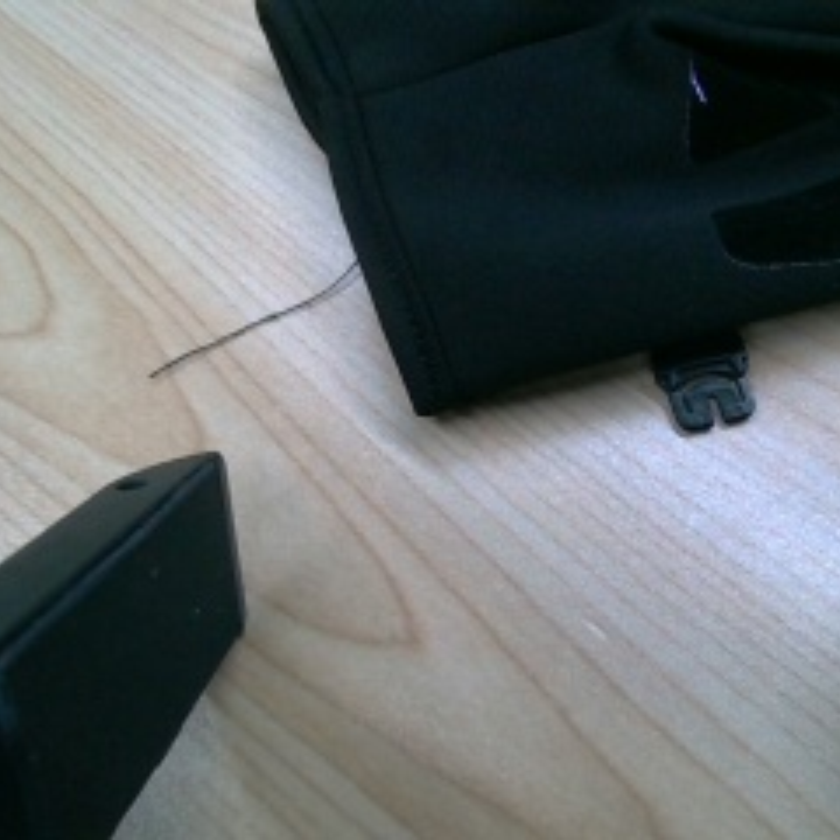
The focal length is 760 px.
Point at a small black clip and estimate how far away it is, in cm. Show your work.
Position in the image: (701, 369)
Edges: (667, 394), (748, 373)
Size in pixels = √((748 - 667)² + (394 - 373)²) = 84 px
Actual size ≈ 1.2 cm
Depth = focal length × actual size / size in pixels = 760 × 1.2 / 84 = 10.9 cm
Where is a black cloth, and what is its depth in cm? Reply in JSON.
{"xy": [638, 173], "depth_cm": 11.4}
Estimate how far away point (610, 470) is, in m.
0.105
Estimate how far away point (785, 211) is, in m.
0.111
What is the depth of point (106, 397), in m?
0.110
